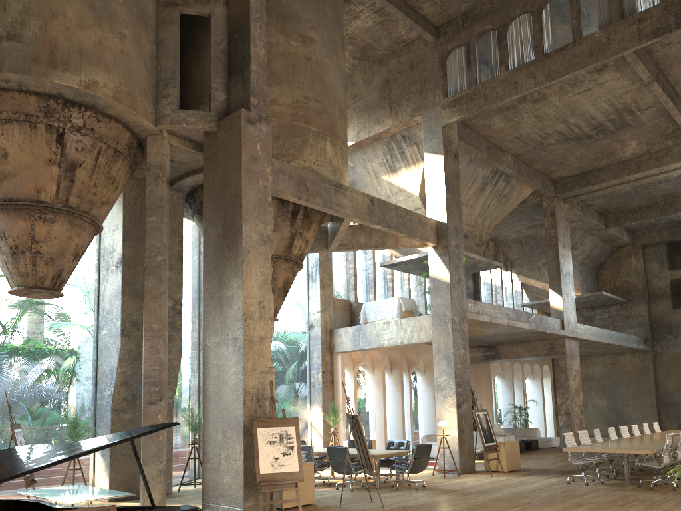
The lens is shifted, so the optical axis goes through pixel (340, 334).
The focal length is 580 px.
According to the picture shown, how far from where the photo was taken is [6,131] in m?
8.59

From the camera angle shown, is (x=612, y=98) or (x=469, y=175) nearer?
(x=612, y=98)

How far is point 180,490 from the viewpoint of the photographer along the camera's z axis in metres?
12.6

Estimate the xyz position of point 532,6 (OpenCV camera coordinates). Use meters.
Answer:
(4.45, -7.60, 13.54)

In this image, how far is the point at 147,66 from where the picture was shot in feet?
31.3

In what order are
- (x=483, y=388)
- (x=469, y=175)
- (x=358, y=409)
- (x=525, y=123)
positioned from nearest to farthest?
1. (x=525, y=123)
2. (x=469, y=175)
3. (x=483, y=388)
4. (x=358, y=409)

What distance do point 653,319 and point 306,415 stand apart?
36417 mm

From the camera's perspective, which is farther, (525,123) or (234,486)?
(525,123)

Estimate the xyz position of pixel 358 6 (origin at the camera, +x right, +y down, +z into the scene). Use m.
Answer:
(0.46, -8.17, 14.55)

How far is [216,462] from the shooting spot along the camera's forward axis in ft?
30.1

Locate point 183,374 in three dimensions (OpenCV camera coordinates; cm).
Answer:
(-1215, 308, 4533)

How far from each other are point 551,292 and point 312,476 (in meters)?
13.3

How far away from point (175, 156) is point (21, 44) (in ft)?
10.7

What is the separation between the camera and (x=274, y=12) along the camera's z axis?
1191cm

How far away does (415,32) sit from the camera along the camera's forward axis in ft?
51.3

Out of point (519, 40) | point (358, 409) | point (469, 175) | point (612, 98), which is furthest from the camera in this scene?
point (358, 409)

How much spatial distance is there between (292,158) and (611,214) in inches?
697

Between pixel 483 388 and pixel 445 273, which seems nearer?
pixel 445 273

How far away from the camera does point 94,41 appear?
8683mm

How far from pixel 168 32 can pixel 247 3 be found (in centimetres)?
142

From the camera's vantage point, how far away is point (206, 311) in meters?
9.66

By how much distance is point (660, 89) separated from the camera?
535 inches

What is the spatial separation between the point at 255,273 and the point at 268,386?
5.89 ft
